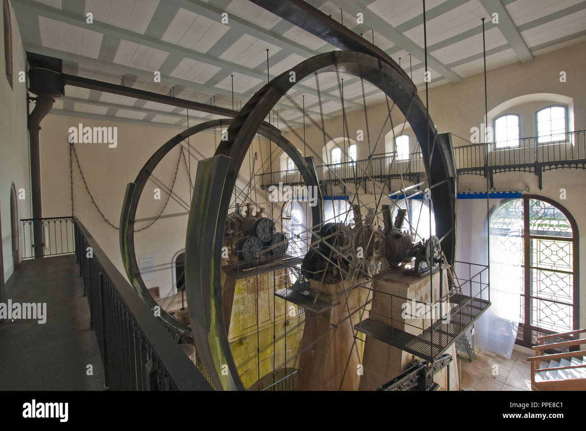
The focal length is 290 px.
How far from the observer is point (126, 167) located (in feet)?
28.2

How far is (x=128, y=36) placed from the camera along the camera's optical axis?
4.04m

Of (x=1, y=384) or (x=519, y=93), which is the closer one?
(x=1, y=384)

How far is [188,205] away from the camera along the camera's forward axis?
973 centimetres

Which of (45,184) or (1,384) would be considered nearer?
(1,384)

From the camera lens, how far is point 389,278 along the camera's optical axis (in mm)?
3096

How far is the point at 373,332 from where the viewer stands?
274 cm

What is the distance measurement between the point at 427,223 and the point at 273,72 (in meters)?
4.92

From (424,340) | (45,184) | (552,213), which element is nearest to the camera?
(424,340)

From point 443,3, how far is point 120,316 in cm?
472

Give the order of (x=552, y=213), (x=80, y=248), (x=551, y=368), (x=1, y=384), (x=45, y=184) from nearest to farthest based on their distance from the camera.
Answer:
(x=1, y=384), (x=80, y=248), (x=551, y=368), (x=552, y=213), (x=45, y=184)

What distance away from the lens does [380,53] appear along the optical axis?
310cm

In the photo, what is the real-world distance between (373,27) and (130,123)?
746cm

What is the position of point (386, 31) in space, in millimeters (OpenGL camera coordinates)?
(1326, 2623, -4184)

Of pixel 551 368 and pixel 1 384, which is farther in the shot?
pixel 551 368

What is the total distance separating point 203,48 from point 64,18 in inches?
68.4

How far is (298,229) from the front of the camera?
38.2ft

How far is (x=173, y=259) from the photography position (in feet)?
31.2

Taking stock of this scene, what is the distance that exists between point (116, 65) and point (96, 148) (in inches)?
166

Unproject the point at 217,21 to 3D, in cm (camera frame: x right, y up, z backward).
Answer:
(-98, 254, -384)

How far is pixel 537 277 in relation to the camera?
18.6 ft

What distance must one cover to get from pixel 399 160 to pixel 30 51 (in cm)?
713

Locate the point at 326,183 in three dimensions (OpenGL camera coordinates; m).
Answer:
(1.00, 0.95, -8.79)
